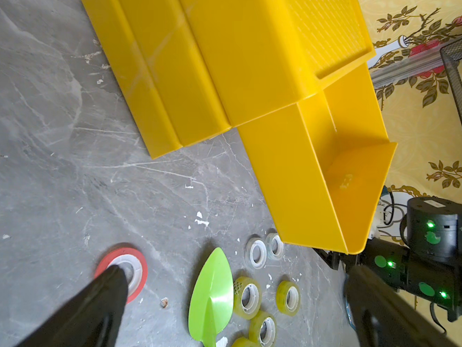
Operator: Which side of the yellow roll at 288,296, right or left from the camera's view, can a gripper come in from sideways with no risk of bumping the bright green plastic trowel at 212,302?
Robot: right
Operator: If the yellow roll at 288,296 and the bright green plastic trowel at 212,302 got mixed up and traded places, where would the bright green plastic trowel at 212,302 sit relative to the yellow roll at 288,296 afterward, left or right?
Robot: right
